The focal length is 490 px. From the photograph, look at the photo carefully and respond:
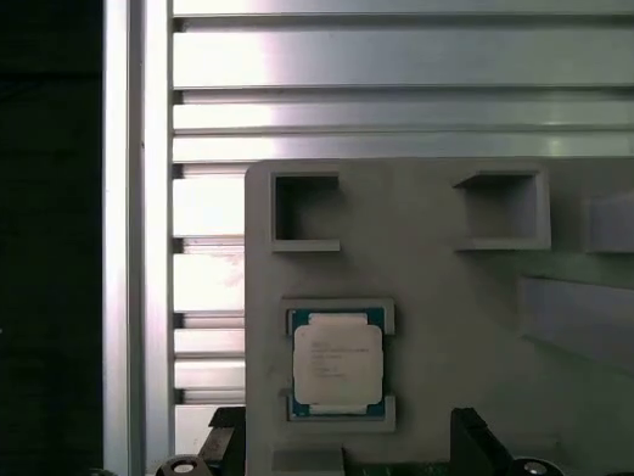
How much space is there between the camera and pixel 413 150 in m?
0.259

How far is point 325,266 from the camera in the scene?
0.824ft

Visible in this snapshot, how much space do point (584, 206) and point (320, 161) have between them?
14.0 centimetres

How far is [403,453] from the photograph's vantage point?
24.9 centimetres

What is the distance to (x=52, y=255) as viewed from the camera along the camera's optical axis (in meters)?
1.072

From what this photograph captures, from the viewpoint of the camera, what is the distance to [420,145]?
25.9cm

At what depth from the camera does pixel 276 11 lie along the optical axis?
0.259 metres

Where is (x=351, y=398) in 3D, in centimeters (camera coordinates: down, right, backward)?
(7.8, 1.7, -23.4)

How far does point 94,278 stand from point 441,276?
0.996 meters

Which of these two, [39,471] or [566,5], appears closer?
[566,5]

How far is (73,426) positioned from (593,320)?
3.796ft

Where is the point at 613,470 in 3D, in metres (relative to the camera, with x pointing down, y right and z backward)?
(0.121, 0.154, -0.249)

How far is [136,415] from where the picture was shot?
25.6 cm

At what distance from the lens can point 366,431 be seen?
0.237 metres

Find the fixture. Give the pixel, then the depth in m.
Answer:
(454, 337), 0.250 m

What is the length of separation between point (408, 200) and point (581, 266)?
98 mm

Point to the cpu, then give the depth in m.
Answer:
[338, 358], 0.234 m

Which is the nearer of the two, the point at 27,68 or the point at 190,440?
the point at 190,440
